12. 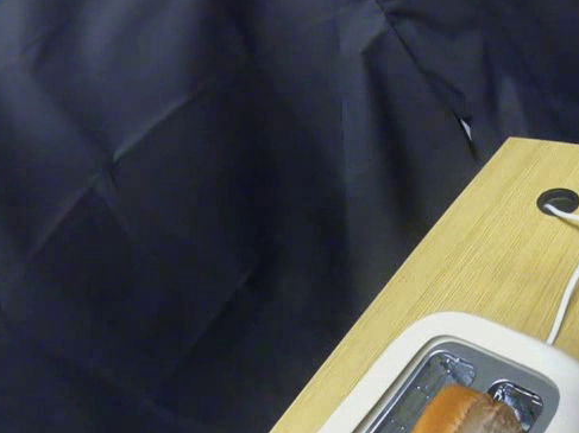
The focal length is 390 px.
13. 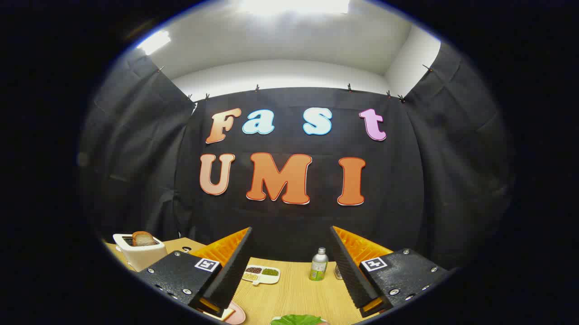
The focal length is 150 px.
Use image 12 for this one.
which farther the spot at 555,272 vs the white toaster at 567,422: spot at 555,272
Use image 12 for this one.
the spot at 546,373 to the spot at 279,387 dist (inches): 32.0
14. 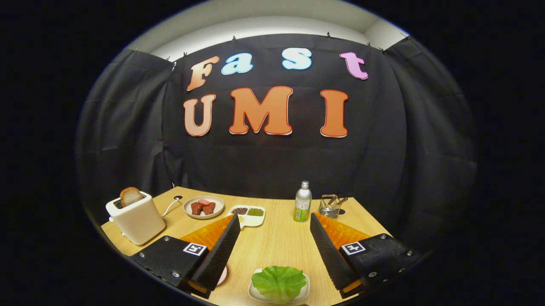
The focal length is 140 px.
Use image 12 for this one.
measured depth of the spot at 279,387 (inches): 33.0
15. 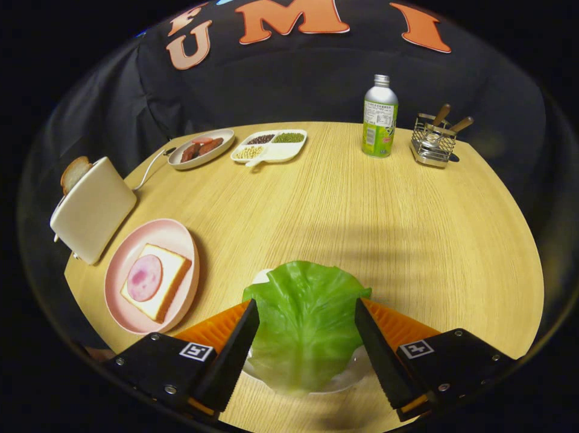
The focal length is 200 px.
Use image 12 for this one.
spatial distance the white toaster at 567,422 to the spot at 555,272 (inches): 11.2
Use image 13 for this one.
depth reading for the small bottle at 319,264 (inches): 15.9
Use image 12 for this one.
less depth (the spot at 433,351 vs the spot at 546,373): spot at 546,373
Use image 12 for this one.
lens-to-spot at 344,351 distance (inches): 17.1
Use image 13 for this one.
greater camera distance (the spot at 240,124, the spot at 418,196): spot at 240,124
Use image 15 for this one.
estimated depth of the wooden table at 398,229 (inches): 8.9
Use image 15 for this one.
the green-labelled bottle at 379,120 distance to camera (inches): 10.6
